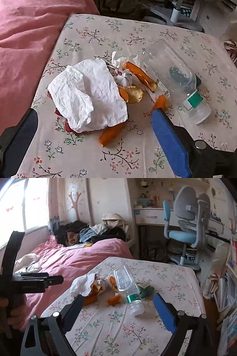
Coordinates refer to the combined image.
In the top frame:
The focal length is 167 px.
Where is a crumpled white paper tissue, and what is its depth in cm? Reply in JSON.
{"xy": [88, 95], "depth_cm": 20.9}
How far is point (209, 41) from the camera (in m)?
0.421
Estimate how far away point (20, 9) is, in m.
0.377
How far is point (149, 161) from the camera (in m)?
0.197
